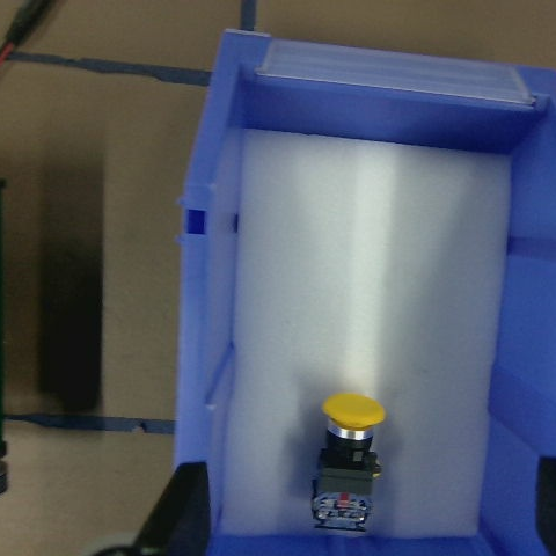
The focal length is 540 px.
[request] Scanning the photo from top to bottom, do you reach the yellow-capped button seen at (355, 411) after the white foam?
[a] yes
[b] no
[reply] a
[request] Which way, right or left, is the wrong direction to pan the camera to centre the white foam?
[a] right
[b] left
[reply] b
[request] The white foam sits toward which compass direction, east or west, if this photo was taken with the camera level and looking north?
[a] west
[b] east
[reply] b
